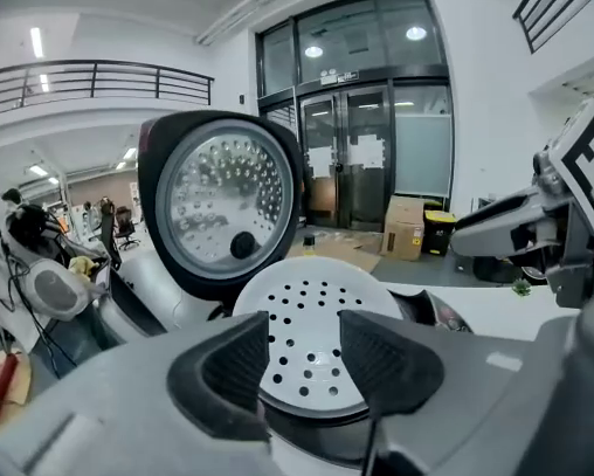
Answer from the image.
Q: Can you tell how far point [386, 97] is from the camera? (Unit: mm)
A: 2046 millimeters.
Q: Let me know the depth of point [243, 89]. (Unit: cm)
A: 284.5 centimeters.
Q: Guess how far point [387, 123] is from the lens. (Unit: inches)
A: 87.0 inches.
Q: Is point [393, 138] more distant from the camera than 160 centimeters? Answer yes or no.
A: Yes.
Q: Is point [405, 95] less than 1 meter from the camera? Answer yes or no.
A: No.
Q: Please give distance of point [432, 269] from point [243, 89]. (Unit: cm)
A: 451.4 centimeters.
